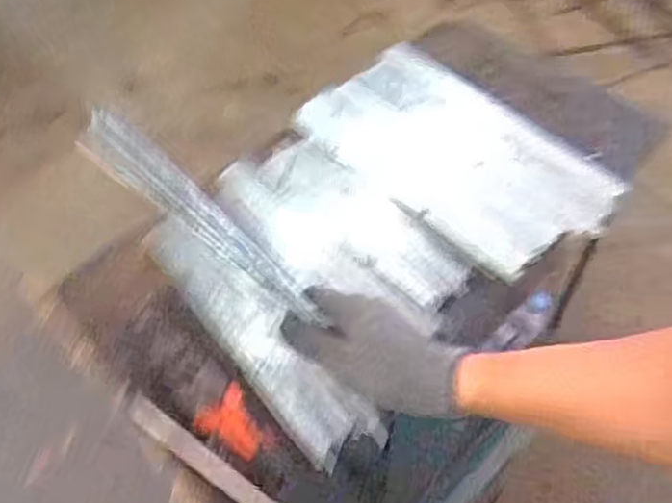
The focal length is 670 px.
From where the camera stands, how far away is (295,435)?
2.278 feet

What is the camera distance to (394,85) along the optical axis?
0.947 m

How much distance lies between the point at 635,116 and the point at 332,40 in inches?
53.44

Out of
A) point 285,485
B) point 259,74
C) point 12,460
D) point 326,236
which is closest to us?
point 12,460

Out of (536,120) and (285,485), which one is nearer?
(285,485)

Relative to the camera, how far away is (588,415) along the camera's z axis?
1.545ft

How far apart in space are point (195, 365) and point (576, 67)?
5.690ft

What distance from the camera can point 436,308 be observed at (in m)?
0.764

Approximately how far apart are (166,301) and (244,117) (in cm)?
138.8

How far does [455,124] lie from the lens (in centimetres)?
91.8

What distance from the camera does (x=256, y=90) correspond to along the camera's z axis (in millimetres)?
2049

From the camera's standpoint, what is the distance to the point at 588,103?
0.937m

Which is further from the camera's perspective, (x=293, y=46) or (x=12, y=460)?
(x=293, y=46)

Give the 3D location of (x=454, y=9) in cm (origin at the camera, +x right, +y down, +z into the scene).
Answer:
(40.5, -82.7, 226.2)

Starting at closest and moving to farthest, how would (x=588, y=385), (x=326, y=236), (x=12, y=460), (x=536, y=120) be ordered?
(x=588, y=385)
(x=12, y=460)
(x=326, y=236)
(x=536, y=120)

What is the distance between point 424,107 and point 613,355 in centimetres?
53.2

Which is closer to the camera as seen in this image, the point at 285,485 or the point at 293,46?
the point at 285,485

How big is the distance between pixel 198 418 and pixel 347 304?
219mm

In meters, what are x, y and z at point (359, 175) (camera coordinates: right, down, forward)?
(0.031, -0.100, 0.882)

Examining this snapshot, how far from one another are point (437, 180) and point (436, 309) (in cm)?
18.8

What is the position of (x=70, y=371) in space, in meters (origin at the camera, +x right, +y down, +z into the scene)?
(-0.225, 0.102, 0.569)

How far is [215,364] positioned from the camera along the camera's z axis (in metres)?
0.722

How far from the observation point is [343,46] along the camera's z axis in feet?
7.028
